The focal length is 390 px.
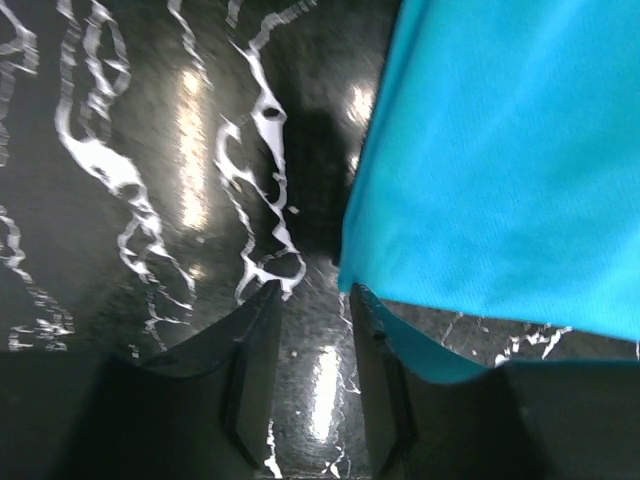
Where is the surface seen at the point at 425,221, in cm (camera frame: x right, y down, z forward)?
(4.1, -0.9, 15.5)

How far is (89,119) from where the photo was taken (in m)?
0.135

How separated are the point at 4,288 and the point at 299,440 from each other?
157mm

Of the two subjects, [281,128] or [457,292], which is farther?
[457,292]

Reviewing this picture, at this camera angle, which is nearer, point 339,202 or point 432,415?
point 432,415

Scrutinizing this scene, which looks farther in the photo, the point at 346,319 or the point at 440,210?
the point at 346,319

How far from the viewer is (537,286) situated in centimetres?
16.5

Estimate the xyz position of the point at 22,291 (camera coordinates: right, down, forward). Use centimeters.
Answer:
(-12.5, 2.0, 16.1)

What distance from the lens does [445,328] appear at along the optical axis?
18.6 cm

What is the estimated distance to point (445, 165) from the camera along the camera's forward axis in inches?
5.73

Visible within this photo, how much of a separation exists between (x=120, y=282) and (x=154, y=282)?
0.014m

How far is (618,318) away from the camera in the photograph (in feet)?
0.562

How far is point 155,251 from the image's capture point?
0.158 m

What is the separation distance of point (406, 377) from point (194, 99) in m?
0.117

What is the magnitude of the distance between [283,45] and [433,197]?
77 millimetres

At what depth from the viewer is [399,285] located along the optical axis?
16.6cm

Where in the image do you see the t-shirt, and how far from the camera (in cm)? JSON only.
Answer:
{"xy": [500, 160], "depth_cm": 14.5}

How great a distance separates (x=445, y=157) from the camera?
14.4 centimetres
